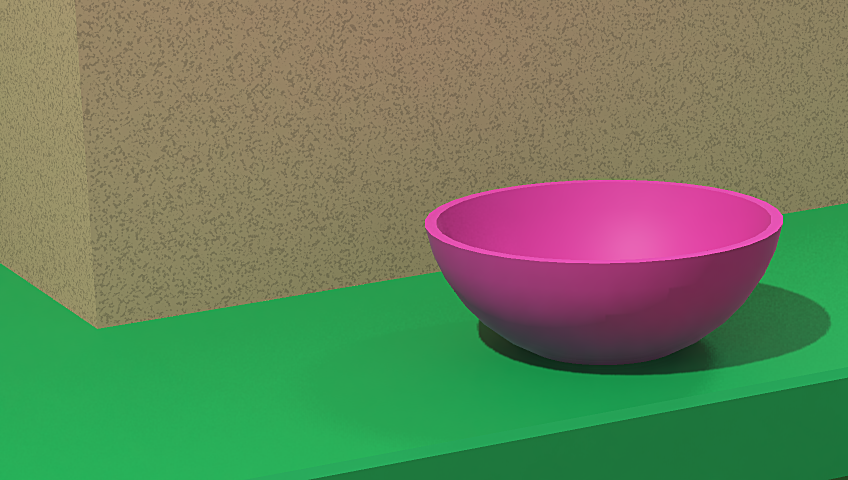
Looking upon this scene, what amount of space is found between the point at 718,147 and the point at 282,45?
157mm

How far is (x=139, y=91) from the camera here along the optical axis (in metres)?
0.58

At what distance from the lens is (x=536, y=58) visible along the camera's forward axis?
2.090 ft

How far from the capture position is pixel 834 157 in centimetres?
70.0

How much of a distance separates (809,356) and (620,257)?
0.07m

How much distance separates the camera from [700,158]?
2.210 feet

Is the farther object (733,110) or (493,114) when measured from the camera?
(733,110)

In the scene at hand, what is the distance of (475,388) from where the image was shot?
0.53 metres

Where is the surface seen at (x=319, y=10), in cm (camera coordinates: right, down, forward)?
(-2.9, -6.5, 60.0)

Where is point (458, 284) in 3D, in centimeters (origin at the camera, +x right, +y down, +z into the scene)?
(0.9, 1.1, 53.7)

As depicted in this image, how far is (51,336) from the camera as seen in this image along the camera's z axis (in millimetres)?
581

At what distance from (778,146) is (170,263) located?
0.691 feet

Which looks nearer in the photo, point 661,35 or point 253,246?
point 253,246

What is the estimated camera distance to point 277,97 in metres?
0.60

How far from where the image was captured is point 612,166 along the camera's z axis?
0.66 meters

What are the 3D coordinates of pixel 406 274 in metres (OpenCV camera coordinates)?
(-0.005, 0.010, 0.631)

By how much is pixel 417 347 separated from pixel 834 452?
0.11 meters

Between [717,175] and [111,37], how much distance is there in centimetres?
20.9

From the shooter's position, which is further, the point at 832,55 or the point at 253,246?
the point at 832,55

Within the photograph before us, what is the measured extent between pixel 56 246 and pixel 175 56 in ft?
0.23

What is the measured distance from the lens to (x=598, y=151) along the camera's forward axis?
655 millimetres
